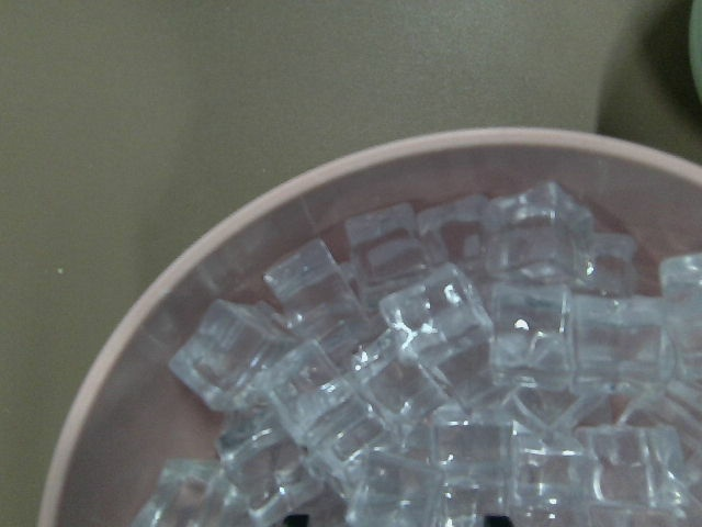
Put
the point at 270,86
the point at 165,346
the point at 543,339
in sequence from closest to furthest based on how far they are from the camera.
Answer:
the point at 165,346 → the point at 543,339 → the point at 270,86

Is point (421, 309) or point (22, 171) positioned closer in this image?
point (421, 309)

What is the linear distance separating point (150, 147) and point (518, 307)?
151 millimetres

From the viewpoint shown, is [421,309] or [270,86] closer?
[421,309]

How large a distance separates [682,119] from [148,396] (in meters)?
0.218

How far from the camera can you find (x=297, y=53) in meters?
0.200

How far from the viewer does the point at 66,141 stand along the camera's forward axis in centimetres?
20.2

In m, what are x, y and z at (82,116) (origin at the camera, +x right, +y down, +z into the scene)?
(-0.107, -0.058, 0.201)

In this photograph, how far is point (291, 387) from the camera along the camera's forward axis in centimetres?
14.7

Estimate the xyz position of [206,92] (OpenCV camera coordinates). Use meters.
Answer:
(-0.058, -0.067, 0.201)

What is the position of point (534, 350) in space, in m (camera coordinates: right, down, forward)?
(0.053, 0.026, 0.146)

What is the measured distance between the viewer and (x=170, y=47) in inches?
7.87

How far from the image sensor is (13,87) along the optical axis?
20.1cm

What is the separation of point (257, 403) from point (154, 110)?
4.94 inches

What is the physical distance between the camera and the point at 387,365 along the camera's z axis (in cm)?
15.1

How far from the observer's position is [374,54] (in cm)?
20.0

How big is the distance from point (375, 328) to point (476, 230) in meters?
0.041

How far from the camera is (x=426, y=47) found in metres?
0.200

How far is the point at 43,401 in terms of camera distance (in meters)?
0.206

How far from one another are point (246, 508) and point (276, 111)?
5.60 inches

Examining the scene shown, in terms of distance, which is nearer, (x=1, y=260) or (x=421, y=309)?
(x=421, y=309)

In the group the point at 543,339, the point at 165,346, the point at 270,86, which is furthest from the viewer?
the point at 270,86

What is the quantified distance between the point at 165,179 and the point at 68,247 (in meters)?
0.048
